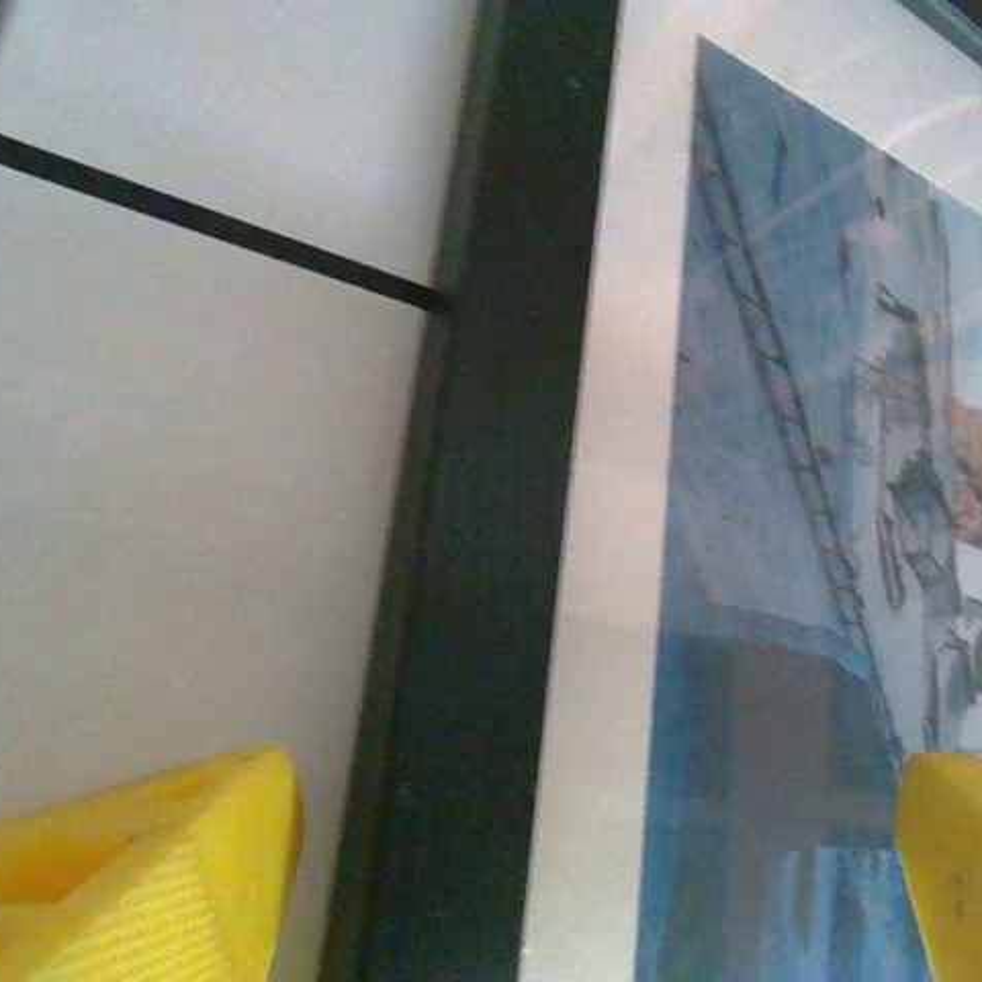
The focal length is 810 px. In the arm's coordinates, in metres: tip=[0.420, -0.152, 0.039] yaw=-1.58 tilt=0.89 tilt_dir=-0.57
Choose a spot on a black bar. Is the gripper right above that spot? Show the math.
Black bar: pixel (430, 895)
Where the gripper would land: (516, 777)
Error right in the picture ≈ -0.012 m
Error up in the picture ≈ -0.014 m
Picture right, in the arm's axes = (cos(yaw), sin(yaw)) = (cos(-1.58), sin(-1.58)) = (-0.009, -1.000)
Picture up, in the arm's axes = (-sin(yaw), cos(yaw)) = (1.000, -0.009)
Move = error right · picture right + error up · picture up = -0.012 · (-0.009, -1.000) + (-0.014) · (1.000, -0.009) = (-0.014, 0.012) m
Goal = tip + move = (0.420, -0.152) + (-0.014, 0.012) = (0.406, -0.140) m
Length of the move = √((-0.014)² + 0.012²) = 0.018 m
Lined up (within 0.02 m)? 0.018 < 0.02, so yes
